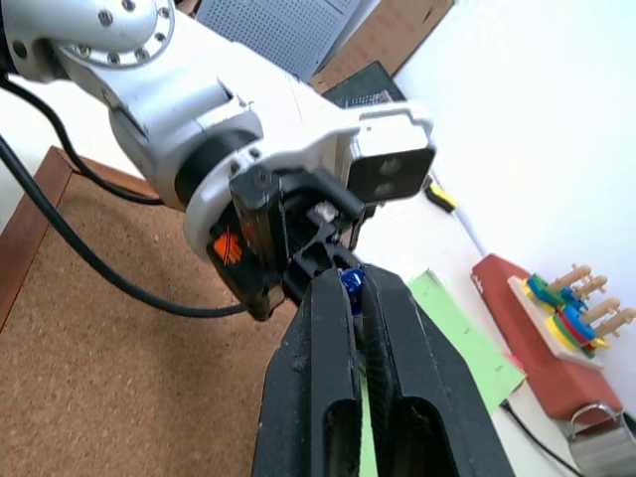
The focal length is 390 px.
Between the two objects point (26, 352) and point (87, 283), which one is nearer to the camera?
point (26, 352)

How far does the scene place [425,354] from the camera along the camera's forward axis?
0.066 metres

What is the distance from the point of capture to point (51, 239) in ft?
0.727

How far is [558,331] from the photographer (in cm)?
53.8

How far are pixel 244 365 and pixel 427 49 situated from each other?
1.102 metres

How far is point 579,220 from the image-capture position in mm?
668

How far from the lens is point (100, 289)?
218 millimetres

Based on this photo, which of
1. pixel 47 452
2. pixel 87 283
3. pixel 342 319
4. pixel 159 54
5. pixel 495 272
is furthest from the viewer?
pixel 495 272

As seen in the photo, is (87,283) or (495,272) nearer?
(87,283)

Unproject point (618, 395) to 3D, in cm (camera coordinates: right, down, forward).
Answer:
(43.9, 22.6, 56.2)

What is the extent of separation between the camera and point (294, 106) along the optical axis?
18.8cm

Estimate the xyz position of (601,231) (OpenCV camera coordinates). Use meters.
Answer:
(0.473, -0.012, 0.639)

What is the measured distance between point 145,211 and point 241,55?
13.8 centimetres

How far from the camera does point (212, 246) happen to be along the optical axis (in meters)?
0.168

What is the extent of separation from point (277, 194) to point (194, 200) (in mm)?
41

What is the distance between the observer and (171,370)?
0.212 meters

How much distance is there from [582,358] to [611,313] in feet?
0.270

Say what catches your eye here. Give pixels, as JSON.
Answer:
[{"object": "note", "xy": [462, 339]}]
